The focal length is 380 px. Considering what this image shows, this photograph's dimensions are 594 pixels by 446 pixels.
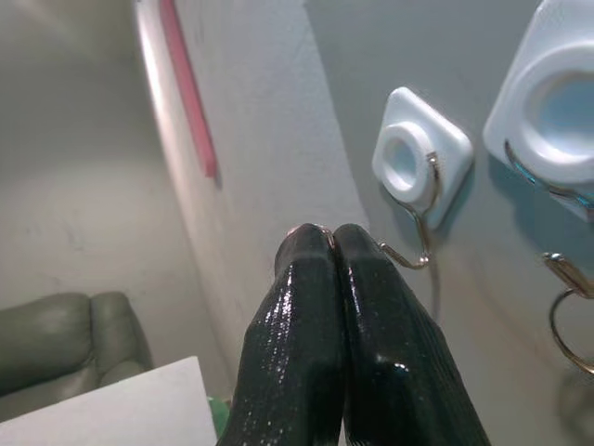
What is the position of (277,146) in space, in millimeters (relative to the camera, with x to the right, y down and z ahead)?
(-18, -57, 296)

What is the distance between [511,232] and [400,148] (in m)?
0.052

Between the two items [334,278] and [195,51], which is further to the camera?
[195,51]

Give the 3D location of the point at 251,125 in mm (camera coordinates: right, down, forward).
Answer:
(-47, -88, 356)

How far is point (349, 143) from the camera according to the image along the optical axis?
187 millimetres

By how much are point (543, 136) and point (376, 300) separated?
5.6 centimetres

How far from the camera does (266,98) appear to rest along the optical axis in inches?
11.60

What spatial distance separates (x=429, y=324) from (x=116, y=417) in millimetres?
975

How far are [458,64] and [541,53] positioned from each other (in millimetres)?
29

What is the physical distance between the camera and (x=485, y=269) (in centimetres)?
11.6

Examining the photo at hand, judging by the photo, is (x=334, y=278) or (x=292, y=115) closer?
(x=334, y=278)

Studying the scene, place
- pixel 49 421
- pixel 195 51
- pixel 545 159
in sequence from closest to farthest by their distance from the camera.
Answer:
pixel 545 159, pixel 195 51, pixel 49 421

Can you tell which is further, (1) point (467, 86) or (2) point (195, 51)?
(2) point (195, 51)

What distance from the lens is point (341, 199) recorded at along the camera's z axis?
0.689ft

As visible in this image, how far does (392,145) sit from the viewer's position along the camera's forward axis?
0.142m

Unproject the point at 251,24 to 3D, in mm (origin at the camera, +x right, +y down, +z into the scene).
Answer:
(-37, -147, 282)

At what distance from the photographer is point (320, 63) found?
19.8 cm

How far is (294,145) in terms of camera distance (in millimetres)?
258

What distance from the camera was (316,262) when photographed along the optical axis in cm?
7.3

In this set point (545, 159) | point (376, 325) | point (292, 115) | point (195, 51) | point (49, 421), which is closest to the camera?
point (376, 325)

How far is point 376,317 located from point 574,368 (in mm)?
66

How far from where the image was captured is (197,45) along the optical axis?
510 millimetres
